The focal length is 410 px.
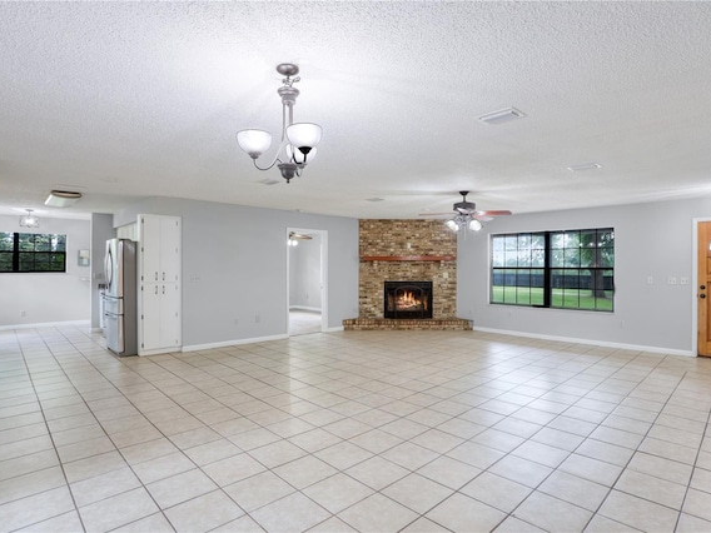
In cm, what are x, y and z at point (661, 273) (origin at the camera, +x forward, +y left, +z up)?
(635, -491, -11)

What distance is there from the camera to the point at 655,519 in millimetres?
2172

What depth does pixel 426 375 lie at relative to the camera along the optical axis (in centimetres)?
511

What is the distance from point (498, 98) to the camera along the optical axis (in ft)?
8.51

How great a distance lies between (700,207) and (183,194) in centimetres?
788

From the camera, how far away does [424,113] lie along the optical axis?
9.42 feet

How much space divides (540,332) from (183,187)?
6.71 meters

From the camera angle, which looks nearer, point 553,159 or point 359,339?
point 553,159

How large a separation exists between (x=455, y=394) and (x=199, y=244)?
479 cm

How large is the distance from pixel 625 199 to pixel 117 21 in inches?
269

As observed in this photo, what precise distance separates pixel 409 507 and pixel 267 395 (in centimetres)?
240

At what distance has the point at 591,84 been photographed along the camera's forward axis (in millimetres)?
2368

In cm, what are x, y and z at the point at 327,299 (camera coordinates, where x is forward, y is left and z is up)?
(863, 59, -70)

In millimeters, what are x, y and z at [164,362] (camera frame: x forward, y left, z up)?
(5951, 2741, -1379)

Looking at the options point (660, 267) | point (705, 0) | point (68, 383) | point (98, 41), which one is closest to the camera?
point (705, 0)

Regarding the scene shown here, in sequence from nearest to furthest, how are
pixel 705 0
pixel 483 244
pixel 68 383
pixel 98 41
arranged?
pixel 705 0 → pixel 98 41 → pixel 68 383 → pixel 483 244

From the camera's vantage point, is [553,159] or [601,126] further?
[553,159]

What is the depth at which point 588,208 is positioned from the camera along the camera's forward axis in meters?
7.11

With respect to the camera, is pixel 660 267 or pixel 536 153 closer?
pixel 536 153

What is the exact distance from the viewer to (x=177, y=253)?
6679 mm

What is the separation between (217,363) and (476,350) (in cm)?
400

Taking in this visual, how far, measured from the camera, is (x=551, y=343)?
283 inches

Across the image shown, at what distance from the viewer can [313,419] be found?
12.1ft
